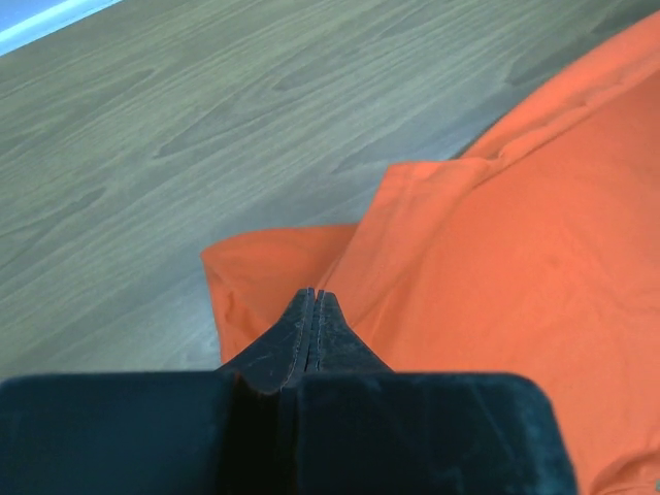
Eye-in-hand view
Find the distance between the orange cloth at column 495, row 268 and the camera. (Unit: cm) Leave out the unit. 36.4
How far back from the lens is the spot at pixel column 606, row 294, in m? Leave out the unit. 0.369
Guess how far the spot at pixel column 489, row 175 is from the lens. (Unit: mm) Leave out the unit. 369
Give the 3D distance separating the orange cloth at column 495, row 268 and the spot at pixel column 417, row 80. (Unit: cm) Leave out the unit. 18.9
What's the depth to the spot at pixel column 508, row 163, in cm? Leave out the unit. 37.0
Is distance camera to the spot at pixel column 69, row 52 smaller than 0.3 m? nope
